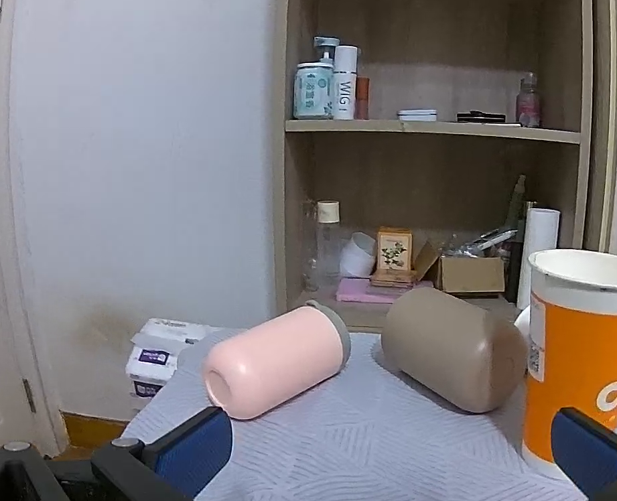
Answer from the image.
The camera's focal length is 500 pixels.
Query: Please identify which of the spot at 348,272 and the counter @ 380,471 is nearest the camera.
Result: The closer one is the counter @ 380,471.
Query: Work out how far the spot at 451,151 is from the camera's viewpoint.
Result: I'd estimate 99.3 cm.
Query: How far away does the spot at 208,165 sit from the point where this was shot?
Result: 118.5 cm, roughly.
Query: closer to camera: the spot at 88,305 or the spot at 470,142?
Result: That's the spot at 470,142.
